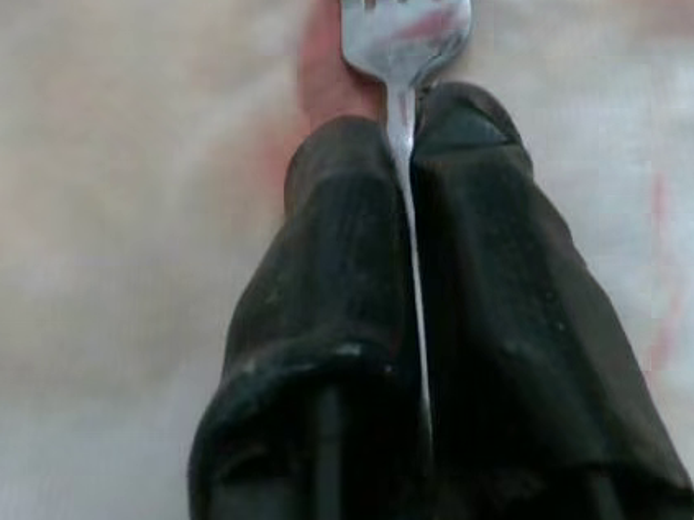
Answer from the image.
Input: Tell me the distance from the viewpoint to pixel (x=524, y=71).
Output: 0.111 meters
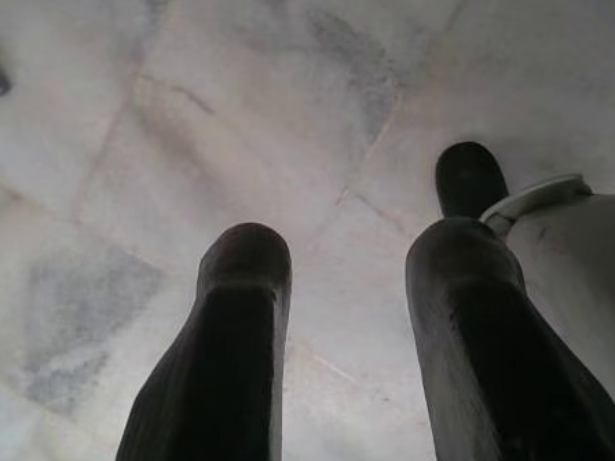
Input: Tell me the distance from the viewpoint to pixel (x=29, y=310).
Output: 0.698 meters
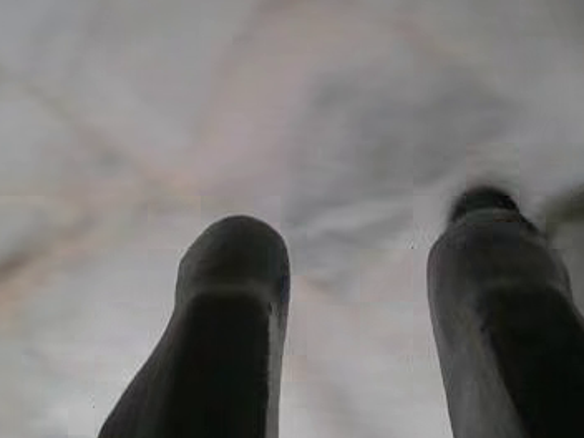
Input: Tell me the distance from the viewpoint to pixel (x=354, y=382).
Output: 0.645 meters
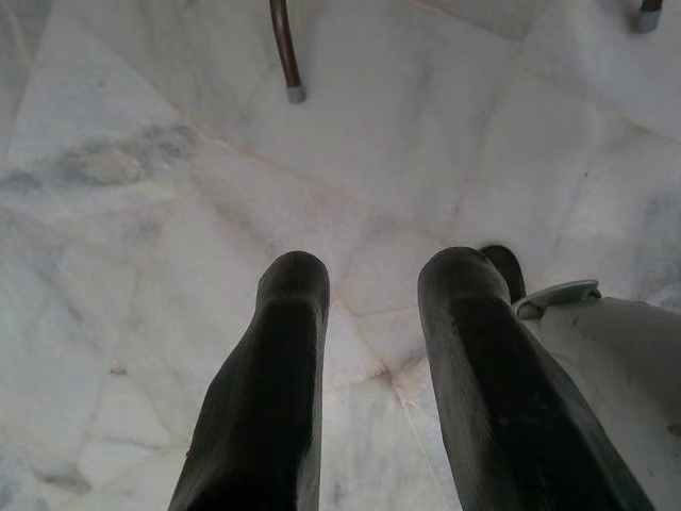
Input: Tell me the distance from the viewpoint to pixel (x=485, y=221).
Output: 0.593 meters
